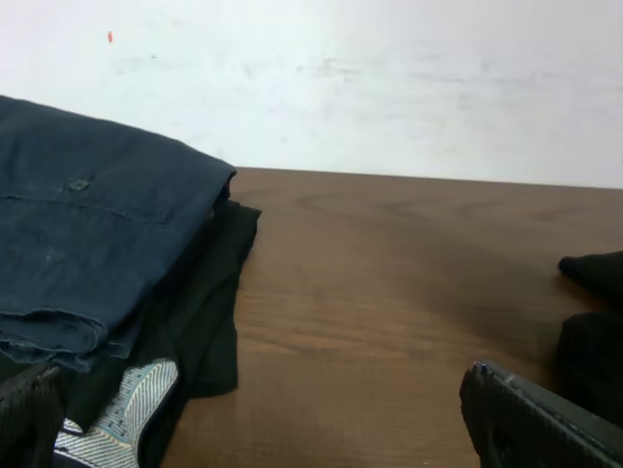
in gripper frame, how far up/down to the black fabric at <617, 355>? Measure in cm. Down: 15.7 cm
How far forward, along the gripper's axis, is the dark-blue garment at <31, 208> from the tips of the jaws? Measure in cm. Around 18.1 cm
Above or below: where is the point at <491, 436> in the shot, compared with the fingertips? Below
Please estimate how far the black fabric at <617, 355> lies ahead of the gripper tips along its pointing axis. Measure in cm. Around 18.2 cm
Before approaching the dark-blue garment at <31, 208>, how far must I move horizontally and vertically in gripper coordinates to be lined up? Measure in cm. Left: 15.2 cm, then down: 3.2 cm
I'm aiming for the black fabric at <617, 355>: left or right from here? Right
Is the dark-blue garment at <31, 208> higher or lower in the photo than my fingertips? Higher
